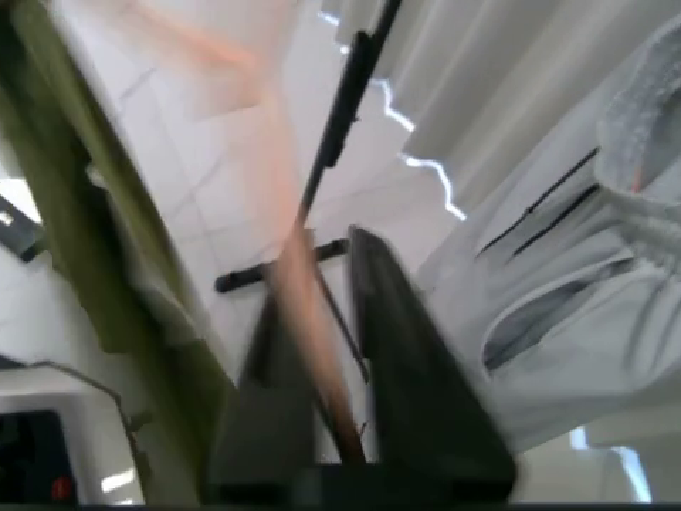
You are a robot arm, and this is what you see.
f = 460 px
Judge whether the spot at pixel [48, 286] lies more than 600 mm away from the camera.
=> yes
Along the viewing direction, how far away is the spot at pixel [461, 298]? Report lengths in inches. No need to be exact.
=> 24 in
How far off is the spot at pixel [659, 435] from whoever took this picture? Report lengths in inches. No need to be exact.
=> 44 in
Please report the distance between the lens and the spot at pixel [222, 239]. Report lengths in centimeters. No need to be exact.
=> 130 cm
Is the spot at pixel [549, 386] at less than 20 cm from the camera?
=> no
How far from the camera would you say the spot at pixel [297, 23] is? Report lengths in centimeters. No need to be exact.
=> 180 cm
